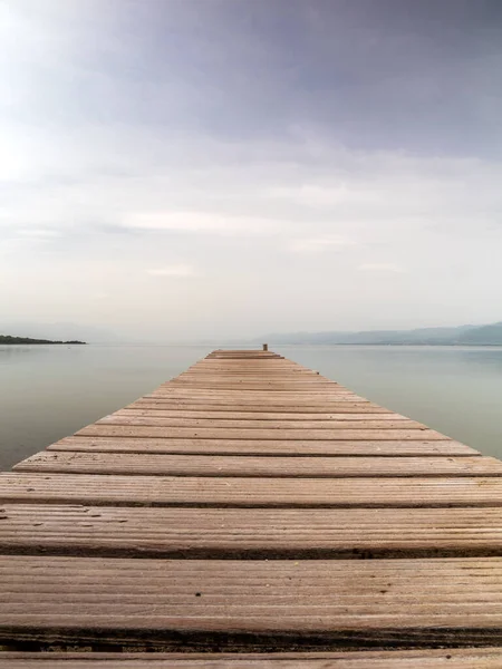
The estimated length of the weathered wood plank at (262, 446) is one hundred nineteen centimetres.
